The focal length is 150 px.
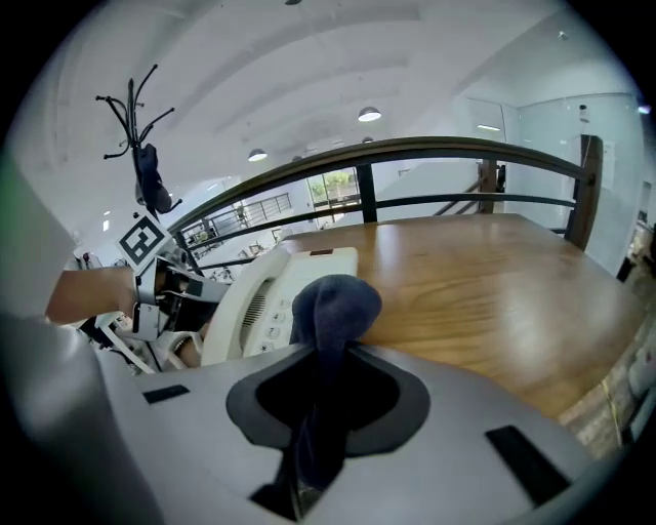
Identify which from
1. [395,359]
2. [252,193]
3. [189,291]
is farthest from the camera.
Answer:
[252,193]

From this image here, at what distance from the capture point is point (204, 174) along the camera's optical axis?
12.918 feet

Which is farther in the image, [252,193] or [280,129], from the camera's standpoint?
[280,129]

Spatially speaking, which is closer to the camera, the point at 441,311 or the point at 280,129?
the point at 441,311

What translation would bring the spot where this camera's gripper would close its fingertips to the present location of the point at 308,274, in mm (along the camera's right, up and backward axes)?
(-23, 41, -102)

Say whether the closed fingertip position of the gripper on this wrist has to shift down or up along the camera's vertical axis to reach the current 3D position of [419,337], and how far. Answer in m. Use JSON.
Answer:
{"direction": "down", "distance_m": 0.028}

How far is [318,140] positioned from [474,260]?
666.4cm

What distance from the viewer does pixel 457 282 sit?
0.20m

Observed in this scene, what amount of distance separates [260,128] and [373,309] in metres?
6.15

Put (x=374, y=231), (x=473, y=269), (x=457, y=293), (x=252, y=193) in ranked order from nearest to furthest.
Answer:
(x=457, y=293), (x=473, y=269), (x=374, y=231), (x=252, y=193)

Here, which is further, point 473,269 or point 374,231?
point 374,231

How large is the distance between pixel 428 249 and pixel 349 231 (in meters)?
0.27

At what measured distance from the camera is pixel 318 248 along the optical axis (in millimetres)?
434

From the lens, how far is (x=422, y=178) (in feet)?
6.24

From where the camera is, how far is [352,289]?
110 millimetres

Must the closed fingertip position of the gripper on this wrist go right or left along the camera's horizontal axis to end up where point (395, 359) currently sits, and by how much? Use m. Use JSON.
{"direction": "right", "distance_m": 0.043}

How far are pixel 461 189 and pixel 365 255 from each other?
8.588 ft

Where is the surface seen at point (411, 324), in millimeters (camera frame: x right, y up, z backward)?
(98, -71, -167)

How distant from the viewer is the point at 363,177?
0.55 metres

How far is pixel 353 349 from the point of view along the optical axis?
0.305 ft

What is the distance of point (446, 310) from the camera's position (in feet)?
0.55

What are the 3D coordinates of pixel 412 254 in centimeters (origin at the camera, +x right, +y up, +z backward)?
(17.4, 2.2, -30.3)

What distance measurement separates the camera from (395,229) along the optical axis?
1.467 ft

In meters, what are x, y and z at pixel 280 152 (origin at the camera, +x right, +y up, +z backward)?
(-1.851, 4.217, -4.885)

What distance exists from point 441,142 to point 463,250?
0.46 meters

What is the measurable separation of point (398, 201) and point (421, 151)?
8.42 inches

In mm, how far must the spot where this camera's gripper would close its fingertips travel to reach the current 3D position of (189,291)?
177
